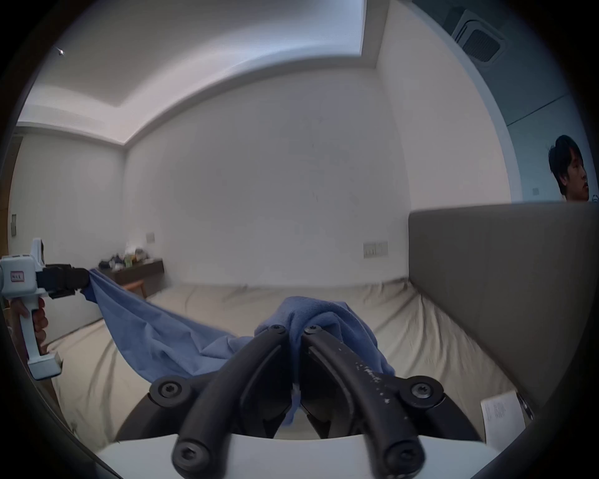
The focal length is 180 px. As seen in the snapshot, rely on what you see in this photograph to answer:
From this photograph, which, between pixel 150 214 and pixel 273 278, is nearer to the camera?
pixel 273 278

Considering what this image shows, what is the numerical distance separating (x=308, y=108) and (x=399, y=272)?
1.421 m

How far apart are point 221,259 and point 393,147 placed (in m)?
1.592

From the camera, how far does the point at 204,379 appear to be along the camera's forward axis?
0.050m

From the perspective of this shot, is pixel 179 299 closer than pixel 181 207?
Yes

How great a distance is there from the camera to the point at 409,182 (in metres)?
1.063

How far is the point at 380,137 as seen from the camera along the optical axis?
1069 millimetres

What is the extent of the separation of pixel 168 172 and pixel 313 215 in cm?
153.1

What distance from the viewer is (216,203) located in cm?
132.2

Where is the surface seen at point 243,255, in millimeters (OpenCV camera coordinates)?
(-438, 120, 1327)

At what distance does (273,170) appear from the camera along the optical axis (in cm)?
122.2

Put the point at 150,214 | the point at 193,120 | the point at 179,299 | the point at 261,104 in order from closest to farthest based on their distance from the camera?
the point at 179,299, the point at 261,104, the point at 193,120, the point at 150,214

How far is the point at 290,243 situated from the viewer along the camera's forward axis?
1.255 metres

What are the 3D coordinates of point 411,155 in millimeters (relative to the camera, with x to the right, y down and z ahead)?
(749, -572, 952)

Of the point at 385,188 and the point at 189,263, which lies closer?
the point at 385,188

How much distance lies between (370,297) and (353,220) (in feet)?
1.694

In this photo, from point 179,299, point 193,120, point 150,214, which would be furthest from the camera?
point 150,214

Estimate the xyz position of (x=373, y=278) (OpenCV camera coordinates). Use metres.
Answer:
(0.529, 0.276, 1.182)

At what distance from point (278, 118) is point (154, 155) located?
5.002 ft

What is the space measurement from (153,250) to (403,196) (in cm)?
241.8

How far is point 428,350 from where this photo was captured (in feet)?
1.426

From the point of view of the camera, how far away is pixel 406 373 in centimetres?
37.3

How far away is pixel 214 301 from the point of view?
3.502ft
